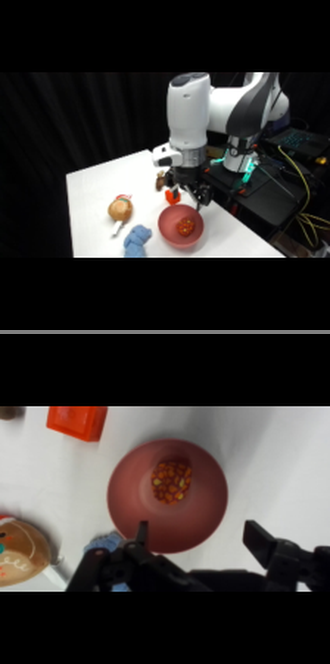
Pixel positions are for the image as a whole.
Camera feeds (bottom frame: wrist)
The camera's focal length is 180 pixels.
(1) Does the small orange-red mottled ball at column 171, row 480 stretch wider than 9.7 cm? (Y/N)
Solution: N
